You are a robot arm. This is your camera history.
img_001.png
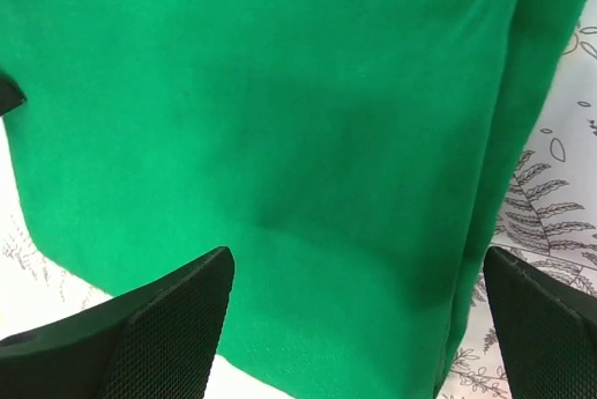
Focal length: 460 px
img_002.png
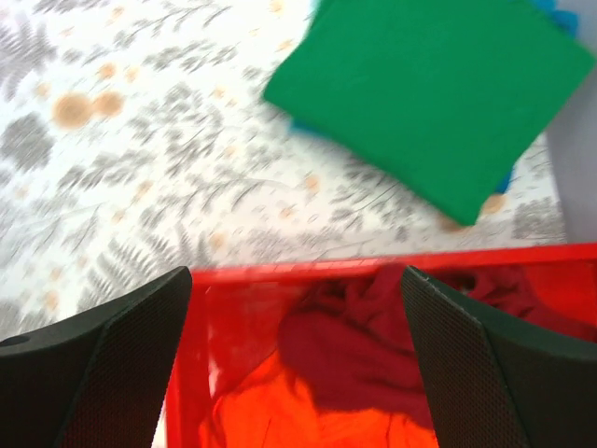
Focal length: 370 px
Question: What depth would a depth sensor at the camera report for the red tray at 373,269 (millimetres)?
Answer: around 298 mm

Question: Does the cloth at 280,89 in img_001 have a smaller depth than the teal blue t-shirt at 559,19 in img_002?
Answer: yes

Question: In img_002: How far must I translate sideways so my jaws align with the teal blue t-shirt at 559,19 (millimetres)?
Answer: right: 254 mm

